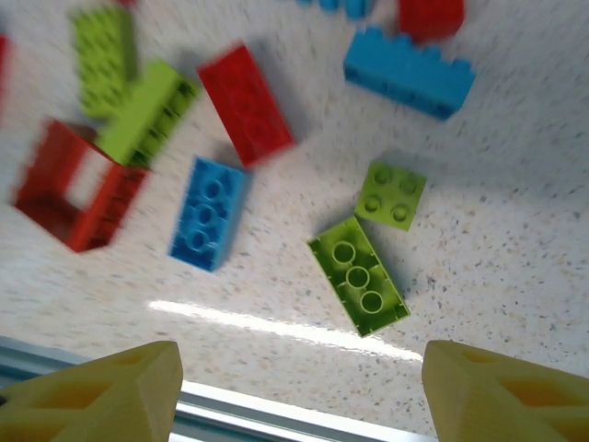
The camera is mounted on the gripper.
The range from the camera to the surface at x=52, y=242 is twenty-six centimetres.
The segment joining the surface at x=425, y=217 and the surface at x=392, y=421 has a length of thirteen centimetres.
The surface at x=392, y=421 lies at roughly twenty-three centimetres from the camera.
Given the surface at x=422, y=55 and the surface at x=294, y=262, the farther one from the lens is the surface at x=294, y=262.
